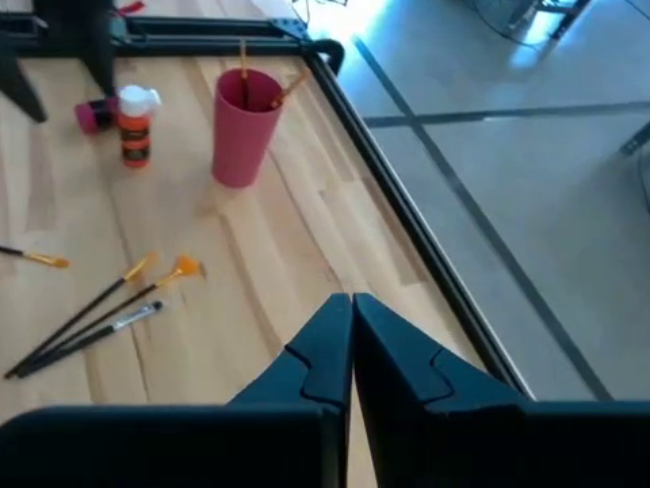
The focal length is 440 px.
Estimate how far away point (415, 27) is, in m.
2.90
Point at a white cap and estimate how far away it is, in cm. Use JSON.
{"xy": [138, 99], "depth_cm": 46.4}
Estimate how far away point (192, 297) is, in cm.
46.1
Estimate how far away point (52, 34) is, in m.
0.58
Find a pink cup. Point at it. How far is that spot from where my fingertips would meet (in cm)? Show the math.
Where the fingertips would meet: pixel (361, 316), depth ≈ 10.9 cm
Pink cup: pixel (244, 128), depth ≈ 47.4 cm
Ahead = object depth − fingertip depth = 47.4 − 10.9 = 36.5 cm
Right of the fingertips ≈ -9.0 cm
Down from the fingertips ≈ -13.9 cm
Total distance = √(ahead² + right² + down²) = √(36.5² + (-9.0)² + (-13.9)²) = 40.1 cm
